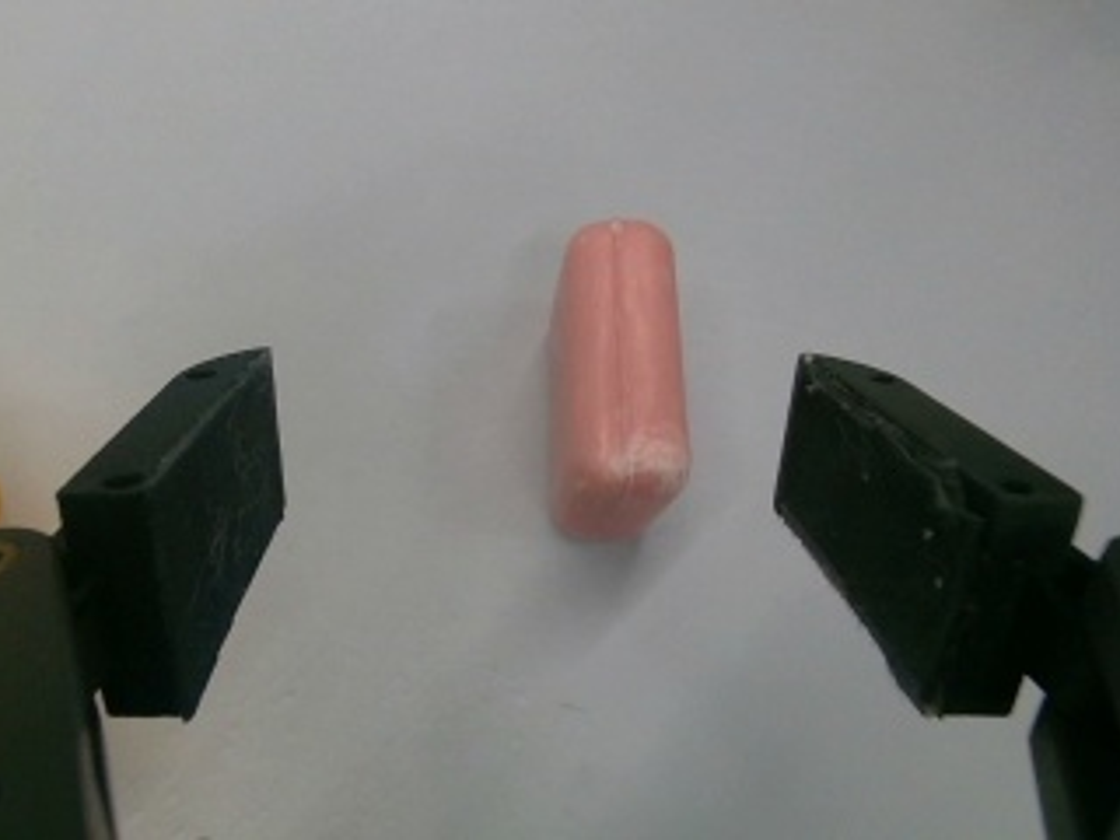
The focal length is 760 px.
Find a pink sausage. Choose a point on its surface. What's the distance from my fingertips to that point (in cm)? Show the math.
Where the fingertips would meet: at (551, 433), depth ~ 11.2 cm
Pink sausage: at (621, 425), depth ~ 17.9 cm
Ahead = object depth - fingertip depth = 17.9 - 11.2 = 6.7 cm
Right of the fingertips ~ 2.3 cm
Down from the fingertips ~ -0.1 cm
Straight-line distance = sqrt(ahead**2 + right**2 + down**2) = sqrt(6.7**2 + 2.3**2 + (-0.1)**2) = 7.1 cm
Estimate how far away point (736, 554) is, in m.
0.222
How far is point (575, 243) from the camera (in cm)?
20.6
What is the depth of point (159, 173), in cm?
27.3
